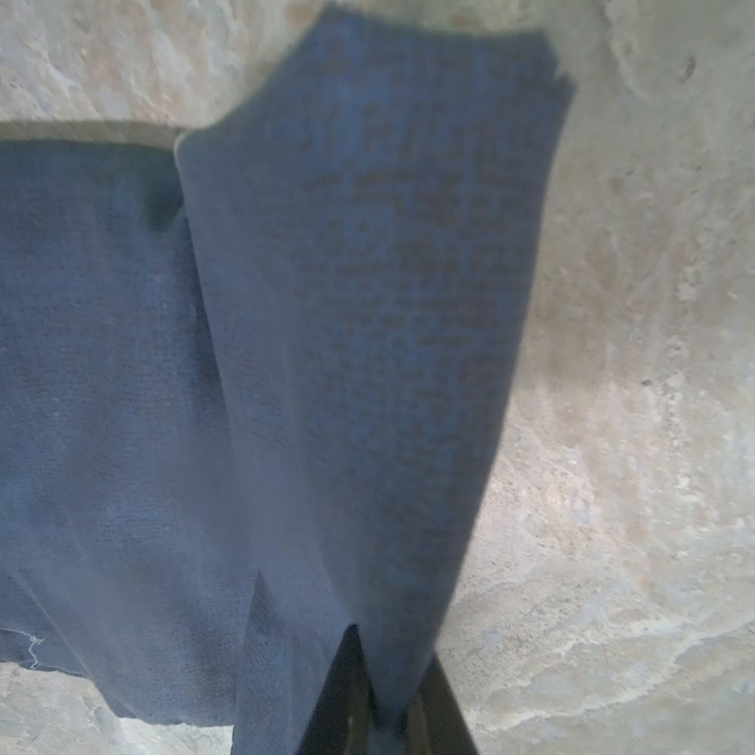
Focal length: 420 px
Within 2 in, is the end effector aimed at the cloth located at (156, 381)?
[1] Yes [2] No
2

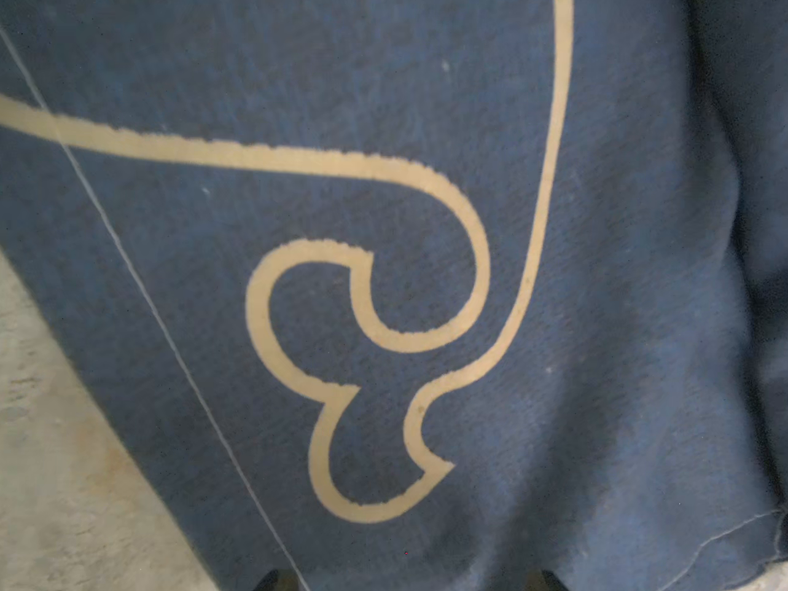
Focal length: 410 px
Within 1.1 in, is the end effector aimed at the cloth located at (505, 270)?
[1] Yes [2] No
2

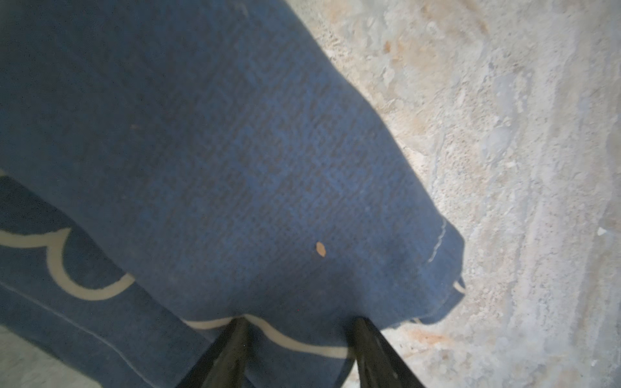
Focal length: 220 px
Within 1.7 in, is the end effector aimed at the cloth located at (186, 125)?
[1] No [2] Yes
1

